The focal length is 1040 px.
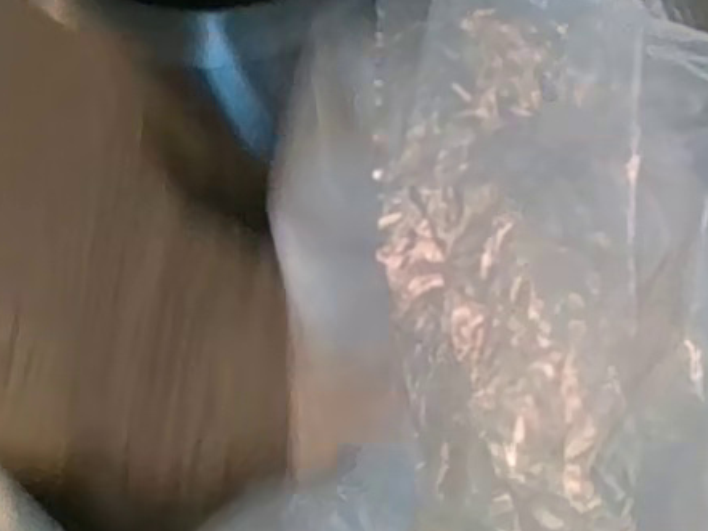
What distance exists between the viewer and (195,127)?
1.872 ft

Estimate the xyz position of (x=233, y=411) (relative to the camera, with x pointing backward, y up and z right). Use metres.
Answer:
(-0.708, -0.099, -0.079)

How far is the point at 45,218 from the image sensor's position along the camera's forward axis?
0.754 meters

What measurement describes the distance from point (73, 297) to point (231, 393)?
0.422 ft

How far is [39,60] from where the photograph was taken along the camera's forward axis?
2.572 ft

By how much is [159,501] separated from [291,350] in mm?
130

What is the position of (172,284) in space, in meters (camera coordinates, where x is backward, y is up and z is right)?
(-0.733, -0.015, -0.122)

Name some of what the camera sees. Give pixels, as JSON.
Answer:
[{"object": "trash bag", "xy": [651, 255]}]

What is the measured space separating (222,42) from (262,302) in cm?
29.4

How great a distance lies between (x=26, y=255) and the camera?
749 millimetres

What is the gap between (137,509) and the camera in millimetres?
700

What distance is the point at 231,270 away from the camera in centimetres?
73.2

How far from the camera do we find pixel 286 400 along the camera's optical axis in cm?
70.8

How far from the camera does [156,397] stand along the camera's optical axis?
0.715 m
